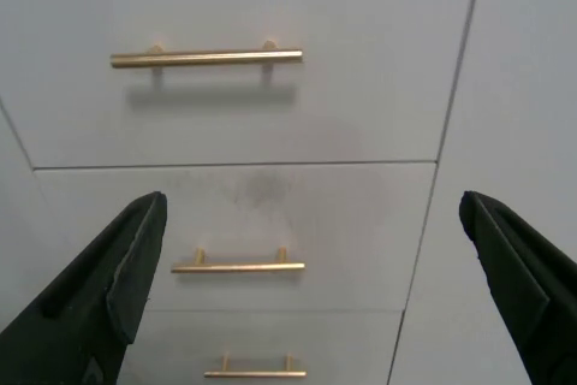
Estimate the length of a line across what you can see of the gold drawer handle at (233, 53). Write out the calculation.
Physical size ≈ 15.0 cm
Opposite edges: (110, 57), (302, 51)
Size in pixels = √((302 − 110)² + (57 − 51)²) = 192 px
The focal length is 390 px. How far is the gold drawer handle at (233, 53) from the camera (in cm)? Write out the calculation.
Distance = focal length × physical size ÷ size in pixels = 390 × 15.0 ÷ 192 = 30.5 cm
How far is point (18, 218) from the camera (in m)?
0.45
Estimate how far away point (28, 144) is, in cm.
38.5
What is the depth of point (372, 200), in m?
0.42
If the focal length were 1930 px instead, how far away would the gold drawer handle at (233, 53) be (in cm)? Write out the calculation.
Distance = focal length × physical size ÷ size in pixels = 1930 × 15.0 ÷ 192 = 150.8 cm
